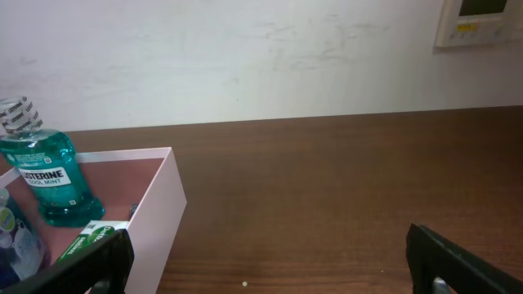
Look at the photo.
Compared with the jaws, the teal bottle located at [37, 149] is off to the left.
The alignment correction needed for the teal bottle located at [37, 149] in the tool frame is 24.8 cm left and 5.3 cm down.
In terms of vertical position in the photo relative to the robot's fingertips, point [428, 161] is further up.
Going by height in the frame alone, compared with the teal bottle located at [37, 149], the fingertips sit lower.
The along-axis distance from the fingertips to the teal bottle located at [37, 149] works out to 19.0 cm.
